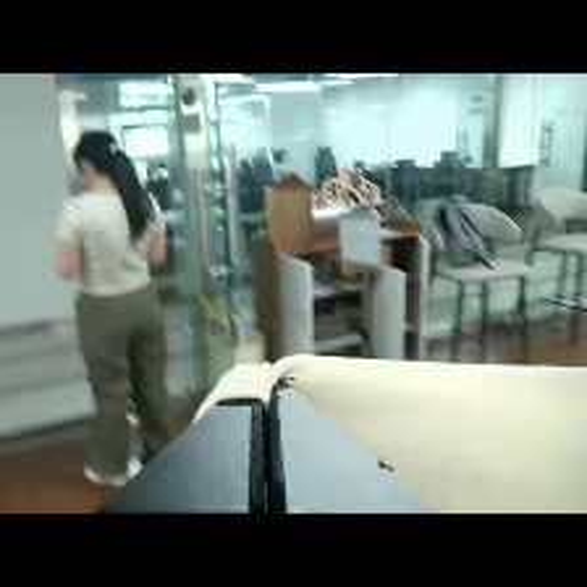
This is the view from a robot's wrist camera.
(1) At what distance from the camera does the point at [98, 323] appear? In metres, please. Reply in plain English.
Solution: Maybe 2.45 metres.
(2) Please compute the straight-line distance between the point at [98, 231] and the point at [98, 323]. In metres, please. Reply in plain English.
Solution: I'd say 0.37 metres.
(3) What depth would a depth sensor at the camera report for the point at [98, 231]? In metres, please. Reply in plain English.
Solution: It's roughly 2.32 metres from the lens.
